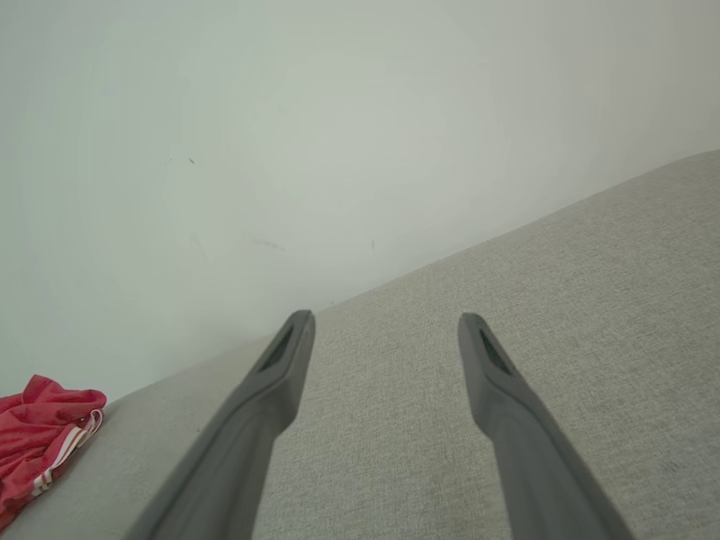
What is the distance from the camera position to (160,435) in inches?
15.39

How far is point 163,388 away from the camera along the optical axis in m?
0.517

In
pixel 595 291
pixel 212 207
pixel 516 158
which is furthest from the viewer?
pixel 212 207

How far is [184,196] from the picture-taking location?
0.628 m

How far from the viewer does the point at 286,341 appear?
0.096 m

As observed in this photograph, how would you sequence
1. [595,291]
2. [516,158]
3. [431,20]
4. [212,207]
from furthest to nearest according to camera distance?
[212,207] > [516,158] > [431,20] > [595,291]

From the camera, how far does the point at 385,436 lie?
0.234 metres

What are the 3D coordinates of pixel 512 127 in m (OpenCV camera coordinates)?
(0.221, -0.206, 0.528)

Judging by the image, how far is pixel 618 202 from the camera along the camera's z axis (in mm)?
353

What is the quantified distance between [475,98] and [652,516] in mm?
519

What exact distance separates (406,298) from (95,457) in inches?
16.20

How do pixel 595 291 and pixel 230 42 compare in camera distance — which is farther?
pixel 230 42

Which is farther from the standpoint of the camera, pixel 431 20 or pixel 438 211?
pixel 438 211

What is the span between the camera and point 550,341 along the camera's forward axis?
234 mm

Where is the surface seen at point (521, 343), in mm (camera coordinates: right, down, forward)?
(113, 51, 245)

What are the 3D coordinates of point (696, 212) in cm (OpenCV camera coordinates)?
(27.7, -4.9, 27.7)

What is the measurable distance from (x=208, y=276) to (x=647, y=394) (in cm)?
66.8

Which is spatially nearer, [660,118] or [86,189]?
[660,118]

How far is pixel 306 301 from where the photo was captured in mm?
688

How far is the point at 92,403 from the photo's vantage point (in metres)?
0.518

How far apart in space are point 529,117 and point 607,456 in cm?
49.0

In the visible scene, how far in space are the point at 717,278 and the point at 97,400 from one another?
2.304 ft

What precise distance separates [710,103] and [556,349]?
0.536 m
